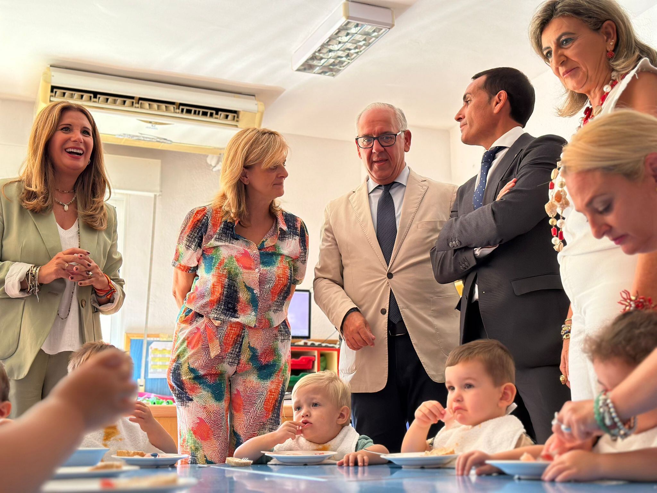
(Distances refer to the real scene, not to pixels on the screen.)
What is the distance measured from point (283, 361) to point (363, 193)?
72 centimetres

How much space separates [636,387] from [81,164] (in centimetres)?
188

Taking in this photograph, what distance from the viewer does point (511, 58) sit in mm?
4199

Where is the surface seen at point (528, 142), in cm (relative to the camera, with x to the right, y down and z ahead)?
(63, -33, 206)

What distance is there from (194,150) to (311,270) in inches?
52.4

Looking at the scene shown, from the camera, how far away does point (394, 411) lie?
2.13 meters

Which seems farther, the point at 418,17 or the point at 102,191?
the point at 418,17

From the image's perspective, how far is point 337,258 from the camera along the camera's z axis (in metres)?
2.43

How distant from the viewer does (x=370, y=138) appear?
7.92ft

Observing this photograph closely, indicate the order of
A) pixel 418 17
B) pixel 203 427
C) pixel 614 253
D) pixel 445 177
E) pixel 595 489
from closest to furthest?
pixel 595 489, pixel 614 253, pixel 203 427, pixel 418 17, pixel 445 177

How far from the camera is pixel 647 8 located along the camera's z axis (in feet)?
11.8

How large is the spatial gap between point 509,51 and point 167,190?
2.67m

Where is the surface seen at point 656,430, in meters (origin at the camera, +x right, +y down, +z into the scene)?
(0.45, 0.25, 0.91)

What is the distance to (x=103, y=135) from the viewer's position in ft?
14.9

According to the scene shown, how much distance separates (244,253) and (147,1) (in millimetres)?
1972

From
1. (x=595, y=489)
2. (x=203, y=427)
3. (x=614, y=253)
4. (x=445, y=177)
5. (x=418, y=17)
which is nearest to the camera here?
(x=595, y=489)

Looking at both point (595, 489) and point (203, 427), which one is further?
point (203, 427)

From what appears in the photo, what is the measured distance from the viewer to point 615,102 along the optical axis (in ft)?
4.83

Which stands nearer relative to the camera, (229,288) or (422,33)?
(229,288)

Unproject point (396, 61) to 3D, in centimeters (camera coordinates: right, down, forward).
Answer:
(44, -118, 420)

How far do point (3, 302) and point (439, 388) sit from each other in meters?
1.39

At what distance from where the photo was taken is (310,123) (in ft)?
17.2

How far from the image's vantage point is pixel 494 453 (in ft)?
3.82
